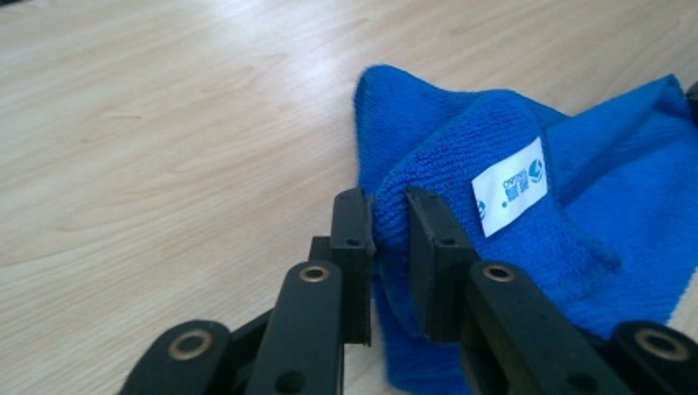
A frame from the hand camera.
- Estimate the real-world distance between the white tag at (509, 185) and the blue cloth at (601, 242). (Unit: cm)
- 5.3cm or so.
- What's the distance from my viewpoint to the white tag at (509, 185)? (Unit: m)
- Around 0.131m.
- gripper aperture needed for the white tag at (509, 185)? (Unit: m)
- I'd say 0.021m.
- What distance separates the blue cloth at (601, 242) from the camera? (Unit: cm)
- The camera is 14.6cm from the blue cloth at (601, 242).
